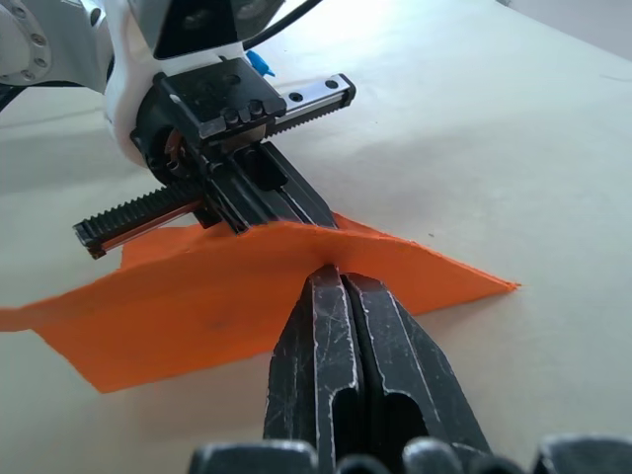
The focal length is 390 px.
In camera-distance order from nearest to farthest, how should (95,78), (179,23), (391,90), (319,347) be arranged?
(319,347) < (179,23) < (95,78) < (391,90)

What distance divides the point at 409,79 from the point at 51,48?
9.98 inches

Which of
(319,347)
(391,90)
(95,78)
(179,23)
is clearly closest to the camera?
(319,347)

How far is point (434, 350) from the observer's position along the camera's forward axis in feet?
0.215

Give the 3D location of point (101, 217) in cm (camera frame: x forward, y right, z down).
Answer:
(13.3, -7.5, -0.6)

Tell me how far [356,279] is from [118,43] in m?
0.112

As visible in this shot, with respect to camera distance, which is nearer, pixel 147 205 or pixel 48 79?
pixel 147 205

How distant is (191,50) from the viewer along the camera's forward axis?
122 mm

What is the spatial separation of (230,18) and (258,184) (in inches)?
2.14

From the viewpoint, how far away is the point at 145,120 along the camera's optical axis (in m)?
0.136

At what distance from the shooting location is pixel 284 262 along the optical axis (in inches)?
4.20

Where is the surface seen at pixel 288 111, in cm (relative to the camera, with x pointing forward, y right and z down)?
(14.6, -1.0, -4.6)

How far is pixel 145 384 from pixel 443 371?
12.4cm

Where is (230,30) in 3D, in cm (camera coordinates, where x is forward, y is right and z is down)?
(12.6, -2.8, -6.7)

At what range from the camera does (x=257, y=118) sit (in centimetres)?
13.1

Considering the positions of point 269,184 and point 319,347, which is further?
point 269,184

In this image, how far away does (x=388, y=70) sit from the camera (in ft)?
1.116

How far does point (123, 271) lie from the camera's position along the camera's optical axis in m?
0.105

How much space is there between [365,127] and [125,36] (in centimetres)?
18.1

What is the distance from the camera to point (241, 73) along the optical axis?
13.7cm

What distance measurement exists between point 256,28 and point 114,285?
9.8 cm

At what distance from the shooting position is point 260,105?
0.435 feet

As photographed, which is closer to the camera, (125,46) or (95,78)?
(125,46)
